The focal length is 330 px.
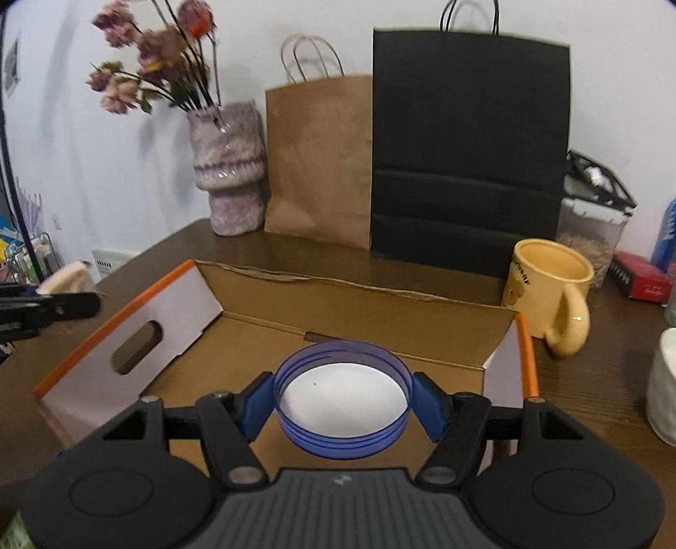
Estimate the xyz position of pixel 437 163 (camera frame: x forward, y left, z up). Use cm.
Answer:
(39.2, -12.5, 14.3)

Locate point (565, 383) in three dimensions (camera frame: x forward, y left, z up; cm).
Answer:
(24.4, -21.5, -9.9)

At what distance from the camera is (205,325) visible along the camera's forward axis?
339 mm

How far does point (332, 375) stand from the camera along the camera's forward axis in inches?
6.05

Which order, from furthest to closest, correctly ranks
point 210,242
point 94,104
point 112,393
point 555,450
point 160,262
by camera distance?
point 94,104
point 210,242
point 160,262
point 112,393
point 555,450

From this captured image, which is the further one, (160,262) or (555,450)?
(160,262)

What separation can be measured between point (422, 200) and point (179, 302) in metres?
0.32

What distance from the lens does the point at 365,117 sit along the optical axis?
440 mm

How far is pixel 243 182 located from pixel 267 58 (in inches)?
9.60

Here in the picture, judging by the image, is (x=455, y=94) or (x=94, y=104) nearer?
(x=455, y=94)

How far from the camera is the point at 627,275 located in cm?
34.9

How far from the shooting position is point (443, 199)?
16.09 inches

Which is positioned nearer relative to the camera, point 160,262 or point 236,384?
point 236,384

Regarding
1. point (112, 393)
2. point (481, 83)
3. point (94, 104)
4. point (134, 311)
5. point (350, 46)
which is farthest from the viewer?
point (94, 104)

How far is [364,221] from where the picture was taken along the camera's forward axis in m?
0.49

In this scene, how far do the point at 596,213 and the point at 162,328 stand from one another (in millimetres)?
524

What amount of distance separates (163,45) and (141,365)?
1.434ft

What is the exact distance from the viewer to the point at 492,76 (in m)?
0.31

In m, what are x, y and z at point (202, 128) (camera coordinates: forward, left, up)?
(0.481, 0.226, 0.249)

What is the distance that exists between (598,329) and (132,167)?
108.1 centimetres

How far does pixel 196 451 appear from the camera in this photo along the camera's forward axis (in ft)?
0.65

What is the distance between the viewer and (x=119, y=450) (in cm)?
5.2

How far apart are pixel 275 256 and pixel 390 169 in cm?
21.6
